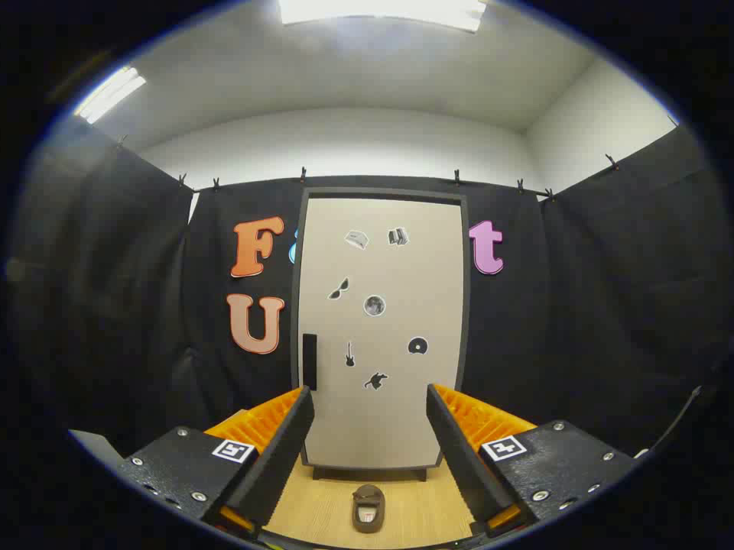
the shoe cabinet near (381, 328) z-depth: 50.6 centimeters
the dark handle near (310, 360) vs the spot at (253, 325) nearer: the dark handle near (310, 360)
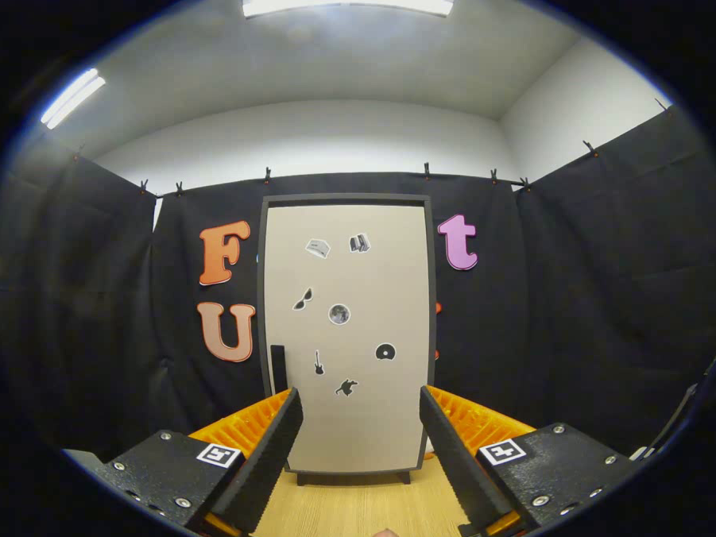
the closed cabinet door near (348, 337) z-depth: 49.0 centimeters
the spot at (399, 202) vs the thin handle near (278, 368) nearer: the thin handle near (278, 368)
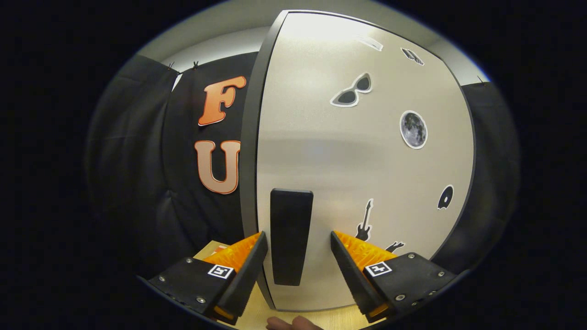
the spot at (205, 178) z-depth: 64.5 centimeters
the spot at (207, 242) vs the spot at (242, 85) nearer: the spot at (242, 85)
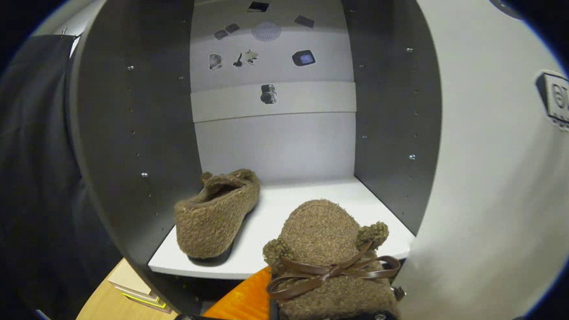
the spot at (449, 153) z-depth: 14.8 centimeters
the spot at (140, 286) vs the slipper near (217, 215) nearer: the slipper near (217, 215)
